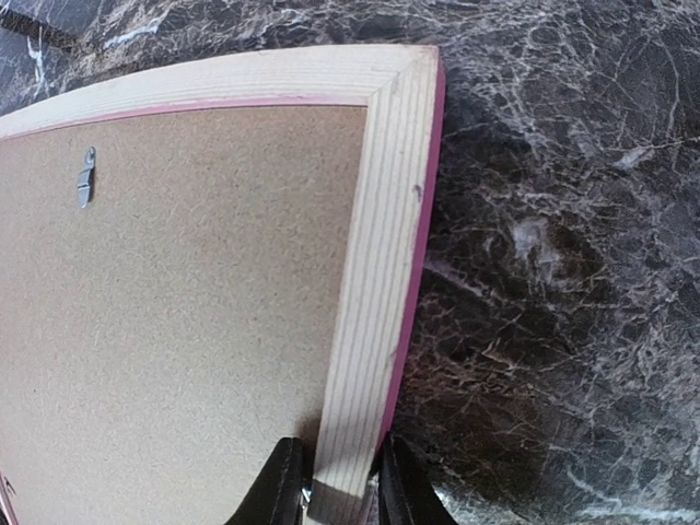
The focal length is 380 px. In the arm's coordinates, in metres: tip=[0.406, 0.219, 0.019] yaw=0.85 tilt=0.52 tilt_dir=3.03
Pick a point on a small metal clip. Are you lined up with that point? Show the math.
Small metal clip: pixel (85, 177)
Going straight down, the gripper lands at: (341, 453)
Error right in the picture: about -0.106 m
Error up in the picture: about 0.086 m
Picture right, in the arm's axes = (cos(yaw), sin(yaw)) = (cos(0.85), sin(0.85)) = (0.660, 0.751)
Picture up, in the arm's axes = (-sin(yaw), cos(yaw)) = (-0.751, 0.660)
Move = error right * picture right + error up * picture up = -0.106 * (0.660, 0.751) + 0.086 * (-0.751, 0.660) = (-0.135, -0.023) m
Goal = tip + move = (0.406, 0.219) + (-0.135, -0.023) = (0.271, 0.196) m
Distance to move = sqrt((-0.135)^2 + (-0.023)^2) = 0.137 m
Lined up (within 0.02 m)? 0.137 >= 0.02, so no
